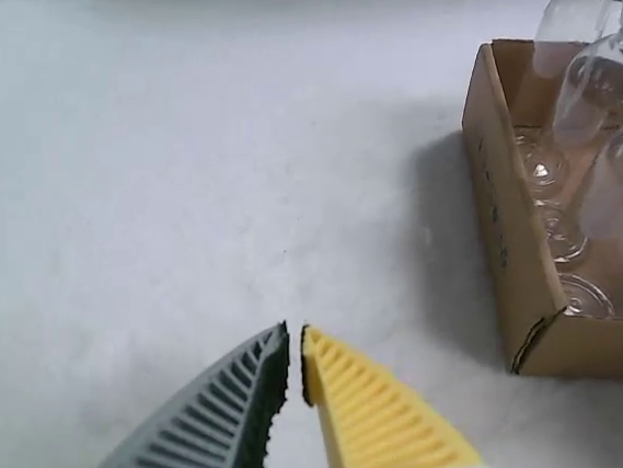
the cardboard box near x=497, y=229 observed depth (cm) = 20
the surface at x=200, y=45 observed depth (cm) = 33
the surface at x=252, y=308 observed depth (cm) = 21
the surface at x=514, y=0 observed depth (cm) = 36
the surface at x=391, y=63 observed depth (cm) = 32
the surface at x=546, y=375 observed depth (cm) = 18
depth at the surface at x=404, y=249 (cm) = 22
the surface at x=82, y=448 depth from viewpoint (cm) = 18
